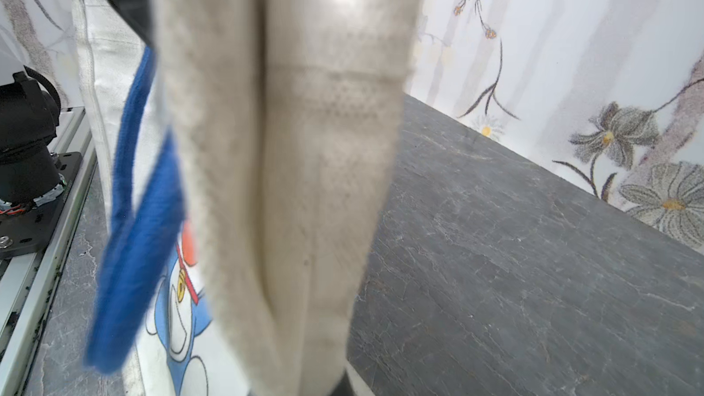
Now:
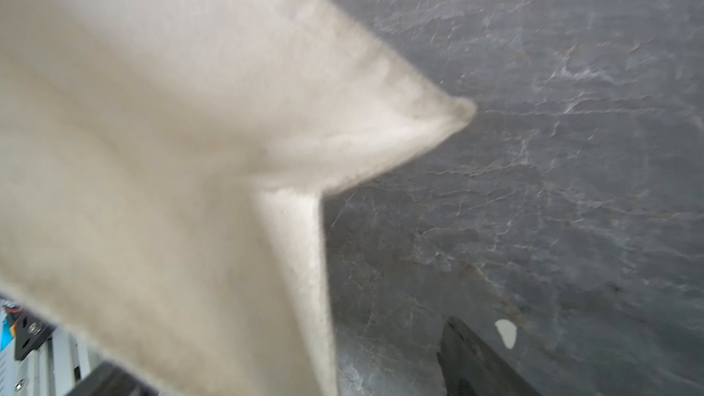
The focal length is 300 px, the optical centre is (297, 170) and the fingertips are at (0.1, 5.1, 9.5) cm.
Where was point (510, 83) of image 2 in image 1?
[526, 366]
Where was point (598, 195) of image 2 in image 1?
out of view
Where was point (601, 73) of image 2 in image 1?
out of view
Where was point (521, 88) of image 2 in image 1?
[534, 378]
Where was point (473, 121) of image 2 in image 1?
[485, 375]
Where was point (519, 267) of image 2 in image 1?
out of view
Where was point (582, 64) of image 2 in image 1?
out of view
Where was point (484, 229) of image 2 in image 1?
out of view
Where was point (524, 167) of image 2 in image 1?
out of view
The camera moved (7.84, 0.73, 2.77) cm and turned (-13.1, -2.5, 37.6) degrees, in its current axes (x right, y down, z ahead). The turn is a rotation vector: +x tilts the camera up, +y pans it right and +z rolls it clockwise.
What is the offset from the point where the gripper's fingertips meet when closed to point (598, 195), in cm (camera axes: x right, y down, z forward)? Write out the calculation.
Same point in image 1: out of view, so can't triangulate
Estimated depth ~ 16.7 cm
Right of the camera = (x - centre x) * depth / focal length = (598 - 297) * 16.7 / 300 = 16.8 cm
Down from the camera = (y - centre y) * depth / focal length = (195 - 170) * 16.7 / 300 = 1.4 cm
Offset = (right, down, depth) - fingertips = (16.8, 1.4, 16.7) - (0.1, 5.1, 9.5) = (16.7, -3.7, 7.2) cm
Would closing now pinch that exact spot? no
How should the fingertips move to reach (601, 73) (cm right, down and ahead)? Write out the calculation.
Same point in image 1: out of view, so can't triangulate
Estimated depth ~ 20.1 cm
Right of the camera ~ 20.5 cm
Down from the camera ~ -6.1 cm
Offset = (right, down, depth) - fingertips = (20.5, -6.1, 20.1) - (0.1, 5.1, 9.5) = (20.4, -11.2, 10.6) cm
Would closing now pinch that exact spot? no
